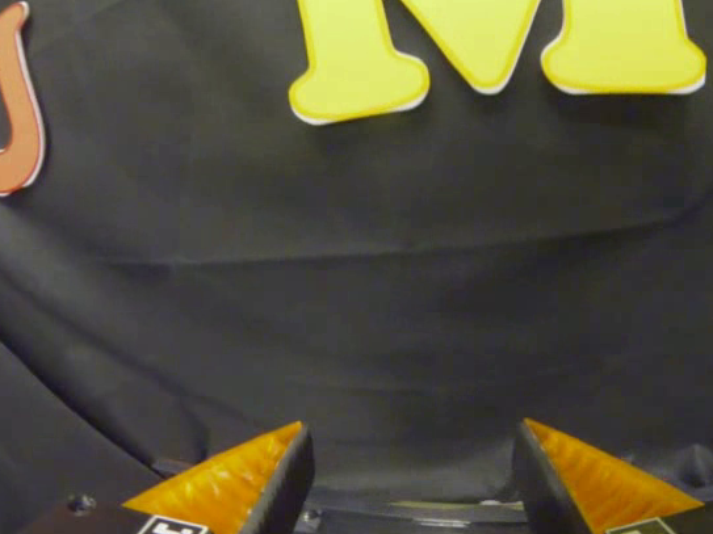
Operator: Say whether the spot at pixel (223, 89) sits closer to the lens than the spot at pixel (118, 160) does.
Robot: Yep
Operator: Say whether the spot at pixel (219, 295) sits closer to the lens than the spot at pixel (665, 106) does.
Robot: Nope
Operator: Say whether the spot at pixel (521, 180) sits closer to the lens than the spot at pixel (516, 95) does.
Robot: Nope
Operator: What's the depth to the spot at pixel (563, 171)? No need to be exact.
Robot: About 350 mm.
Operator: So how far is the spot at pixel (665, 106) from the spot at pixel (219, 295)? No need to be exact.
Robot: Close to 566 mm.
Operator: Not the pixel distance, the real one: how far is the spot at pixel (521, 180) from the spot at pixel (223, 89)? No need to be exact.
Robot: Roughly 297 mm in a straight line.
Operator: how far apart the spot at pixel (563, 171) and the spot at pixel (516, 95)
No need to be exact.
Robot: About 97 mm.
